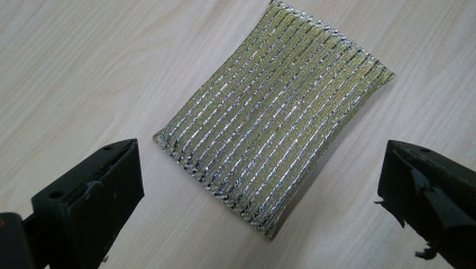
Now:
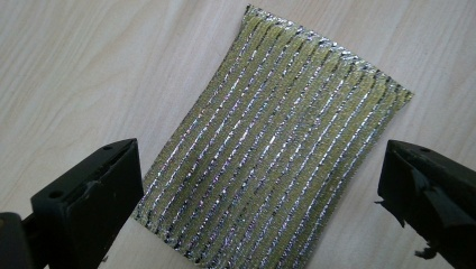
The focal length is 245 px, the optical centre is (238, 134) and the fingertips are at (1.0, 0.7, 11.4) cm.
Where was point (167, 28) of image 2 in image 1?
[207, 11]
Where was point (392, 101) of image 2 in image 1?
[377, 75]
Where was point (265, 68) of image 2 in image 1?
[280, 42]
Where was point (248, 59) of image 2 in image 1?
[268, 35]
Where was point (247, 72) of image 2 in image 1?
[266, 44]
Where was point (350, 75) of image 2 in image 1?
[346, 52]
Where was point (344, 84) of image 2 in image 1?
[340, 58]
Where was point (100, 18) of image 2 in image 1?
out of view
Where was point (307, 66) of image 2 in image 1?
[312, 43]
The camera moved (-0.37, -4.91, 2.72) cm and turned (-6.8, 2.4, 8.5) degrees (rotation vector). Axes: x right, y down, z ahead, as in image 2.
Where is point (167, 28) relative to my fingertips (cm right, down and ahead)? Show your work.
In image 1: (207, 11)
Lens distortion: small
Without the rotation = (207, 11) rotated by (6.8, -2.4, -8.5) degrees = (172, -22)
Disparity in y = -22 − 28 = -50 px
Pixels from centre = -22 − 134 = -156 px
Depth = (focal length × move down − pixels from centre × move ahead) / disparity = (245 × (-4.91) − (-156) × 2.72) / (-50) = (-1202.95 − (-424.32)) / (-50) = -778.63 / (-50) = 15.6 cm
Right of the camera = (x − centre x) × depth / focal length = (167 − 238) × 15.6 / 245 = -4.5 cm
Down from the camera = (y − centre y) × depth / focal length = (28 − 134) × 15.6 / 245 = -6.7 cm
From the fingertips = (right, down, depth) − fingertips = (-4.5, -6.7, 15.6) − (1.0, 0.7, 11.4) = (-5.5, -7.4, 4.2) cm
Between the fingers? no
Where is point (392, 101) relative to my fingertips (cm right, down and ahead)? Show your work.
In image 1: (377, 75)
Lens distortion: small
Without the rotation = (377, 75) rotated by (6.8, -2.4, -8.5) degrees = (357, 25)
Disparity in y = 25 − 101 = -76 px
Pixels from centre = 25 − 134 = -109 px
Depth = (focal length × move down − pixels from centre × move ahead) / disparity = (245 × (-4.91) − (-109) × 2.72) / (-76) = (-1202.95 − (-296.48)) / (-76) = -906.47 / (-76) = 11.9 cm
Right of the camera = (x − centre x) × depth / focal length = (392 − 238) × 11.9 / 245 = 7.5 cm
Down from the camera = (y − centre y) × depth / focal length = (101 − 134) × 11.9 / 245 = -1.6 cm
From the fingertips = (right, down, depth) − fingertips = (7.5, -1.6, 11.9) − (1.0, 0.7, 11.4) = (6.5, -2.3, 0.5) cm
Between the fingers? no
